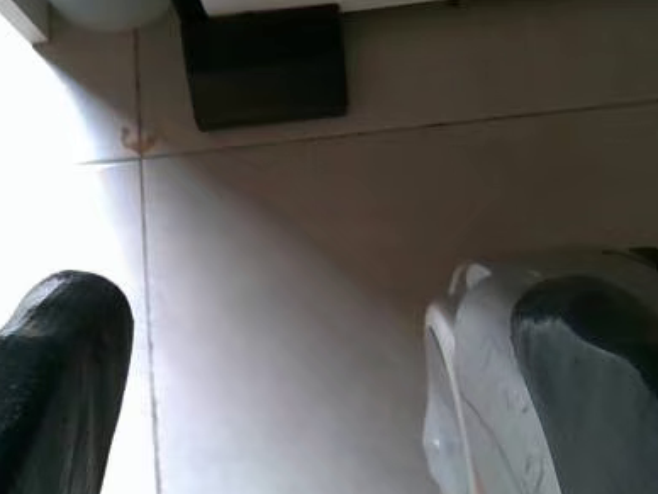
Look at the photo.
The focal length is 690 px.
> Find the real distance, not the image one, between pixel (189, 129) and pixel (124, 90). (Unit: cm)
6.3 cm
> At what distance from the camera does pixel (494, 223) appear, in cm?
49.2 cm
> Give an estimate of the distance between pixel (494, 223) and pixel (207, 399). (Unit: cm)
23.9 cm
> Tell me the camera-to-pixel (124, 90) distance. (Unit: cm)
53.4 cm
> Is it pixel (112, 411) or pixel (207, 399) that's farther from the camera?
pixel (207, 399)
